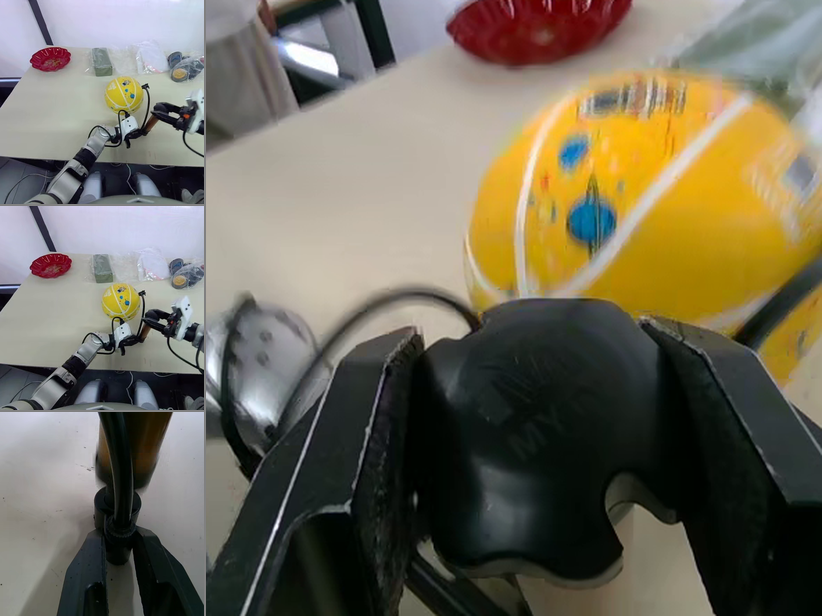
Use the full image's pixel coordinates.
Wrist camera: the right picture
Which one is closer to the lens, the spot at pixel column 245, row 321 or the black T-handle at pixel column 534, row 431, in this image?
the black T-handle at pixel column 534, row 431
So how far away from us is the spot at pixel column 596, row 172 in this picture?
roughly 21.7 centimetres
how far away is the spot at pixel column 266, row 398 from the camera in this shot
roughly 23.8 centimetres
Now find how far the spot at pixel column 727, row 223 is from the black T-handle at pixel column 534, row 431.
roughly 16.2 centimetres
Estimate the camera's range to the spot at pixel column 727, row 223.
roughly 20.6 centimetres
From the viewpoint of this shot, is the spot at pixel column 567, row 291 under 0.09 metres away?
no
